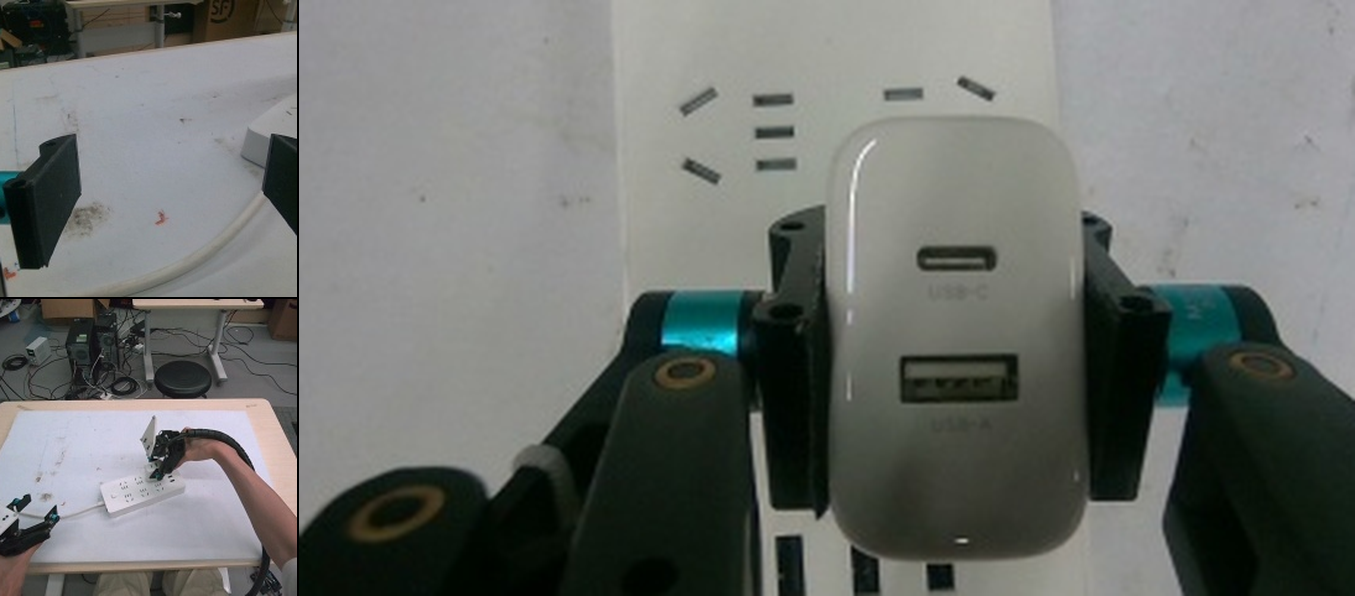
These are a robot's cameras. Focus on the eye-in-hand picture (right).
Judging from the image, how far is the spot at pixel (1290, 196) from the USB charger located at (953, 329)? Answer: About 12.0 cm.
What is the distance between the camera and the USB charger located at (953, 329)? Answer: About 8.9 cm.
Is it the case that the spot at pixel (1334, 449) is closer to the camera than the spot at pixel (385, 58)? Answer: Yes.
